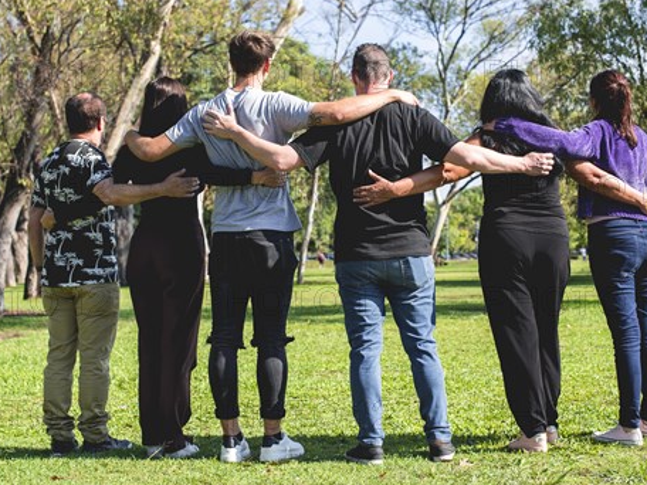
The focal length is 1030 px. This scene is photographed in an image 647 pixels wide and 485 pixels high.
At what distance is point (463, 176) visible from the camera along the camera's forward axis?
20.3 feet

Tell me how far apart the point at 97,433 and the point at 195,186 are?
5.63 feet

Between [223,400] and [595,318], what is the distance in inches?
558

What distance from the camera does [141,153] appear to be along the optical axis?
613 centimetres

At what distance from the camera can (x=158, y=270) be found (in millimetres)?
6206

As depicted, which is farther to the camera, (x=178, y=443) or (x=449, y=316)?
(x=449, y=316)

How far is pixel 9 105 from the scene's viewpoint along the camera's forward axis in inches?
851

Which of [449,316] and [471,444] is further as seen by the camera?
[449,316]

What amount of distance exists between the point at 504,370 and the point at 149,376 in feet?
7.03

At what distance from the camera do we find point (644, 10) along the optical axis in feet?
72.3

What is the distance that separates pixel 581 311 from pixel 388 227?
1605 centimetres

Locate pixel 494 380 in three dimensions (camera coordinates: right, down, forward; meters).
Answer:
(1.63, 1.32, 9.81)

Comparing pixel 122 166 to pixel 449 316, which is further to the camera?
pixel 449 316

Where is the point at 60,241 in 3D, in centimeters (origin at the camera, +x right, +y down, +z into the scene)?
(-165, 0, 650)

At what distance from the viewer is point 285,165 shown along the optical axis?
18.9 ft

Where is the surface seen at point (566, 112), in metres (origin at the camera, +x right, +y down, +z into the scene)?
(5.43, -2.90, 22.89)

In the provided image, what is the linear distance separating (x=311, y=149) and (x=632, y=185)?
6.76 feet

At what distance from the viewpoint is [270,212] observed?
598cm

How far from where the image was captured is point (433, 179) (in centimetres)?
588

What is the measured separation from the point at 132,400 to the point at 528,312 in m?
4.30

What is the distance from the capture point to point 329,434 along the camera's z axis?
701 cm
